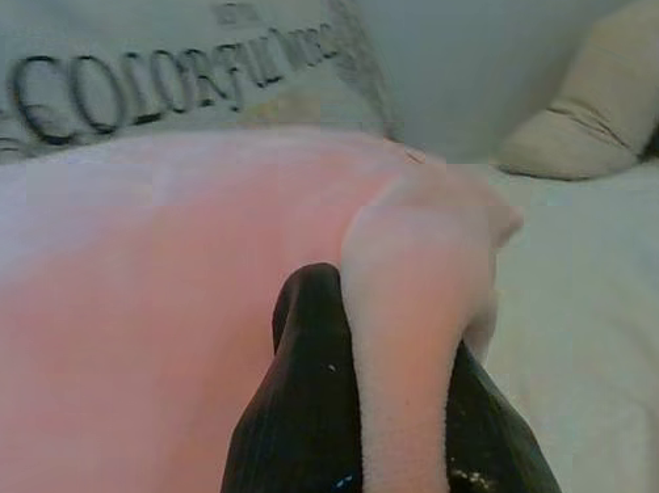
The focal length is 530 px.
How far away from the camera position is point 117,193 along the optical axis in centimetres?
15.7

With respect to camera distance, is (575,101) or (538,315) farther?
(575,101)

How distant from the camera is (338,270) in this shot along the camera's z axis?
84mm

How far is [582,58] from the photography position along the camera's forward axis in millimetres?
951

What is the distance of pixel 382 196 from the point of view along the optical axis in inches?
5.16

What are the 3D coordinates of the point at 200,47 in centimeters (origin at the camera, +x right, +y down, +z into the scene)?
(-12.8, -19.6, 53.1)

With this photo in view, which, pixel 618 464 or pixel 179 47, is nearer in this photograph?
pixel 618 464

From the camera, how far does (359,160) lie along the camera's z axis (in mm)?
156

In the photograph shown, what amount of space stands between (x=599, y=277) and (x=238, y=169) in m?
0.542

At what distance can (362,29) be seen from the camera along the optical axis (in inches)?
42.85

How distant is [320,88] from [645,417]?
62.1 centimetres

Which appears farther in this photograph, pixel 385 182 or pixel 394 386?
pixel 385 182

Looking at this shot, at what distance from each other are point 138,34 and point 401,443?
47.1 cm

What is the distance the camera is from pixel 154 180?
160 mm

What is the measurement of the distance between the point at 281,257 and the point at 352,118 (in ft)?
2.703

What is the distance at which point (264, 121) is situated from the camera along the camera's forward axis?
24.48 inches

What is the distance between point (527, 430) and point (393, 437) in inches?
0.70

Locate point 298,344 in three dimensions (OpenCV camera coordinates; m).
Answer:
(-0.004, 0.012, 0.067)

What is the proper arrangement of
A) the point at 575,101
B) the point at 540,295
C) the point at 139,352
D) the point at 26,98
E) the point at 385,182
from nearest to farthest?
the point at 139,352 → the point at 385,182 → the point at 26,98 → the point at 540,295 → the point at 575,101

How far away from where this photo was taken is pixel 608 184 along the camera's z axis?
2.846ft

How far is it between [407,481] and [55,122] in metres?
0.369

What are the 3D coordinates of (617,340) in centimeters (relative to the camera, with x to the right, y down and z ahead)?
(26.0, 8.5, 48.3)

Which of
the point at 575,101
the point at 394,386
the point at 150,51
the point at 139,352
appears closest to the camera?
the point at 394,386
